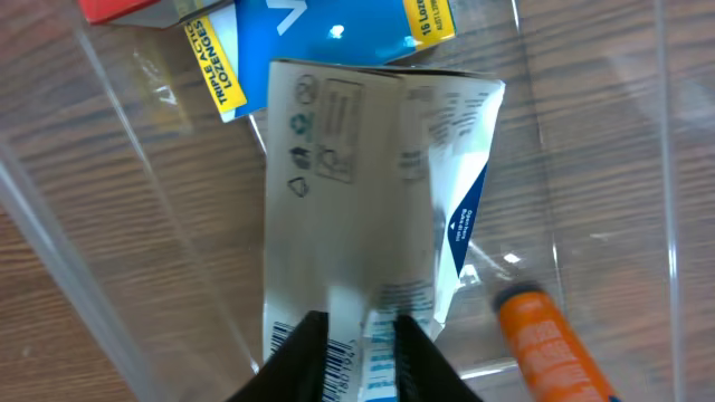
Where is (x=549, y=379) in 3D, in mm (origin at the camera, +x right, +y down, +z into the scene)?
(74, 69, 139)

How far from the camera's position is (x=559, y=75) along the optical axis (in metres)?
0.14

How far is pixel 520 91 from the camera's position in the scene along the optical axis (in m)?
0.14

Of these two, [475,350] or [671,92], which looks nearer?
[671,92]

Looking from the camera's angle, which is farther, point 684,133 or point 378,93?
point 684,133

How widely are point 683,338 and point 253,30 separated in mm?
235

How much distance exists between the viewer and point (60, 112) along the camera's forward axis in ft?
0.52

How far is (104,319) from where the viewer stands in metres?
0.20

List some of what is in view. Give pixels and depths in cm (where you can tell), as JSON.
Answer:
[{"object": "white packet", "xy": [369, 191], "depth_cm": 8.1}, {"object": "red box", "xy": [123, 9]}]

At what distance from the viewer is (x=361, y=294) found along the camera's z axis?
89mm

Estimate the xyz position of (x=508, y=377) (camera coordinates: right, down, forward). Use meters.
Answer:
(0.080, 0.094, 0.192)

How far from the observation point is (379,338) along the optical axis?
91 millimetres

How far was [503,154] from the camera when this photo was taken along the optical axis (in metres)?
0.15

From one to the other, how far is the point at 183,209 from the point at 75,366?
134 millimetres

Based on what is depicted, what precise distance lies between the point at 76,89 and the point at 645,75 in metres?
0.23

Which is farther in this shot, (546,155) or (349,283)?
(546,155)

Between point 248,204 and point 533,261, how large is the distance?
0.440 feet

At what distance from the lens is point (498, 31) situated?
0.439ft
